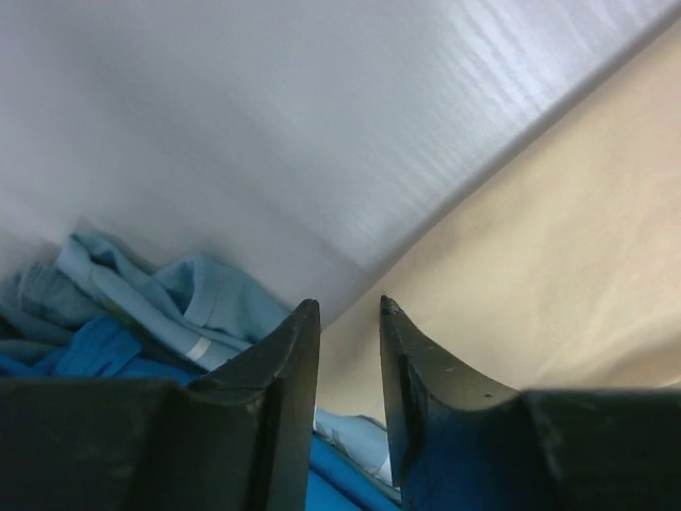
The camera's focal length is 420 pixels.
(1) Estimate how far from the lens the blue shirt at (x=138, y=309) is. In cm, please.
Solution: Roughly 15.4 cm.
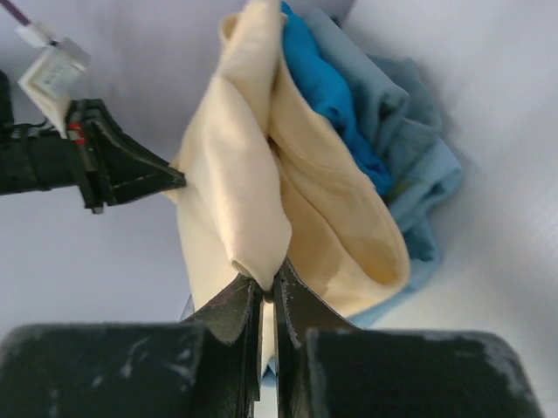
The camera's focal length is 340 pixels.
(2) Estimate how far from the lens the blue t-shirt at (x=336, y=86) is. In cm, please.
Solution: Roughly 17.8 cm.
